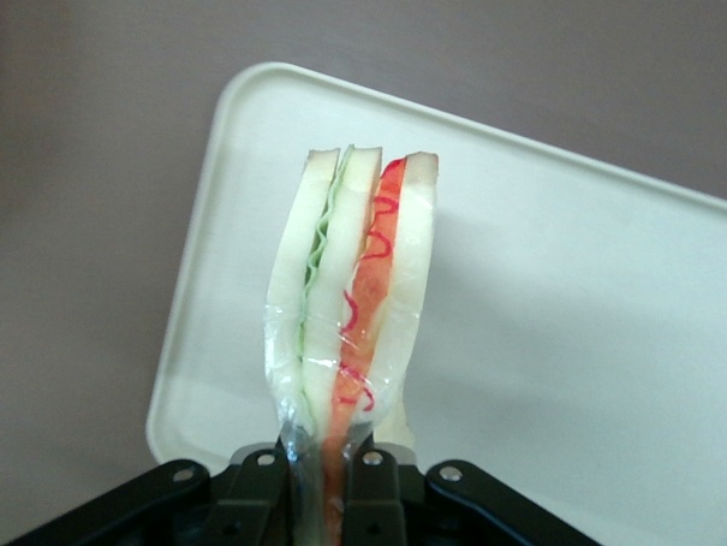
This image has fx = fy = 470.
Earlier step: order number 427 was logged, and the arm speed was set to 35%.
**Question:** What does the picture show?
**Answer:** A black gripper holds a plastic-wrapped sandwich above a white tray on a grey-brown surface.

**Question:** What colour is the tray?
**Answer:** The tray is white.

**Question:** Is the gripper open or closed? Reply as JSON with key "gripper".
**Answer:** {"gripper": "closed"}

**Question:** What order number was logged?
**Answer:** Order number 427

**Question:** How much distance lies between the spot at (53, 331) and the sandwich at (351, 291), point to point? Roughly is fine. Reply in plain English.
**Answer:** The actual distance between the spot at (53, 331) and the sandwich at (351, 291) is close to 28 centimeters.

